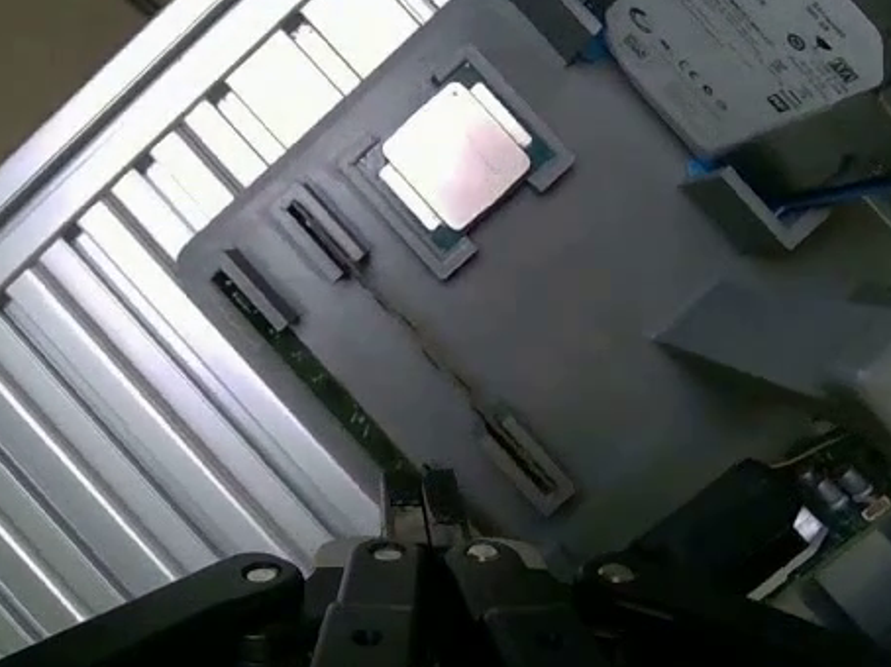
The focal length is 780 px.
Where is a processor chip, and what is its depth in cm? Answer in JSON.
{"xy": [458, 159], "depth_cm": 27.3}
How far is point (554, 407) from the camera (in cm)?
28.6
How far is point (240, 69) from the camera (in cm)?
29.7
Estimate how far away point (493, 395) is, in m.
0.288
